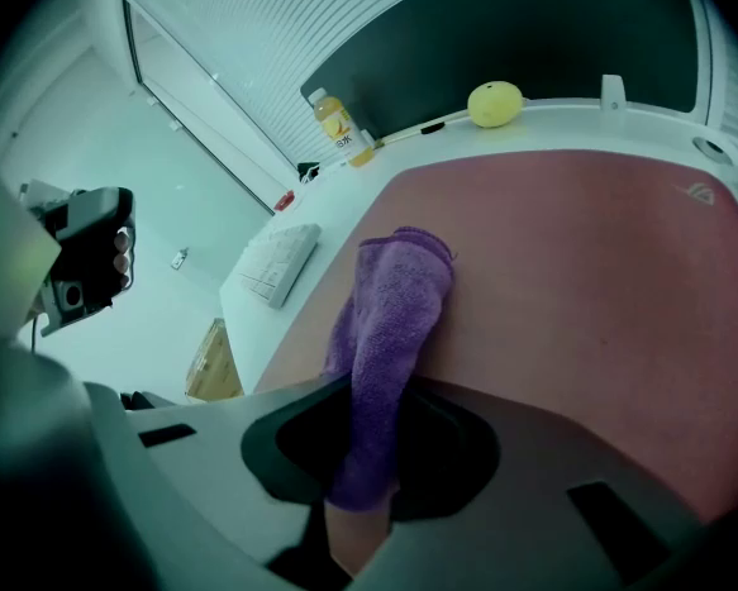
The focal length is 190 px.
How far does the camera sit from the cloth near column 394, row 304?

roughly 98mm

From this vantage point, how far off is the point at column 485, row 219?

roughly 138mm

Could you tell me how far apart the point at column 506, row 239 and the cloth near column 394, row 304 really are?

roughly 102mm

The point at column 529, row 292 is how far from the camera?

roughly 95mm

